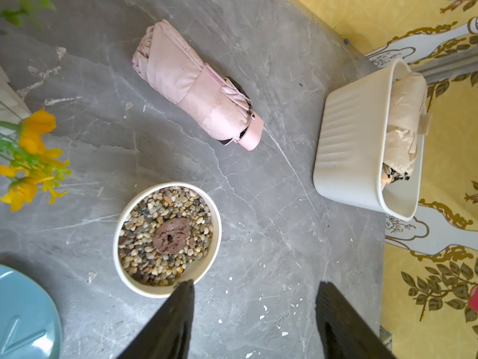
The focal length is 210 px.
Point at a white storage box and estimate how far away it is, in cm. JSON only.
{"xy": [354, 121], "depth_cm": 37.3}
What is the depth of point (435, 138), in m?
0.607
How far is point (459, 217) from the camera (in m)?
0.553
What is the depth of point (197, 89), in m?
0.238
